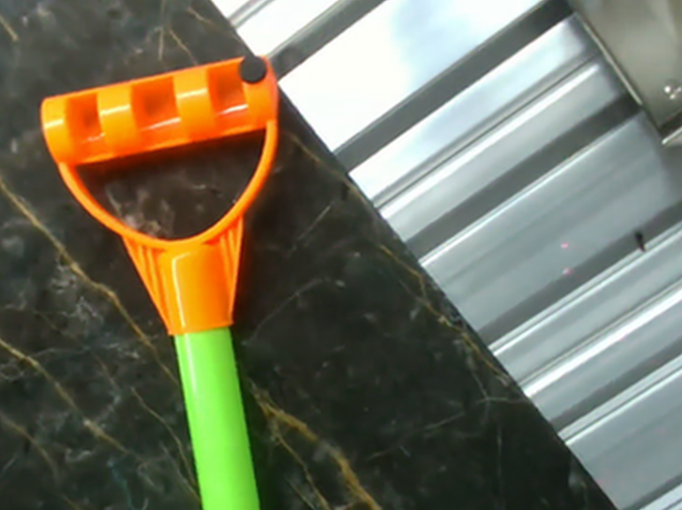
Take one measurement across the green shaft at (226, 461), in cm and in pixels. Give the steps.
Physical size ~ 1.8 cm
Edge pixels: (197, 467), (250, 458)
Apparent size = sqrt((250 - 197)**2 + (467 - 458)**2) = 54 px
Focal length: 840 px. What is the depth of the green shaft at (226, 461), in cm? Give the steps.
Depth = focal length * physical size / apparent size = 840 * 1.8 / 54 = 28.0 cm
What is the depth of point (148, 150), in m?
0.285
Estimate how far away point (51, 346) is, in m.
0.307
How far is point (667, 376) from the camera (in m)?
0.291
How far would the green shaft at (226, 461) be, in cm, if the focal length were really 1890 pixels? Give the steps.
Depth = focal length * physical size / apparent size = 1890 * 1.8 / 54 = 63.0 cm
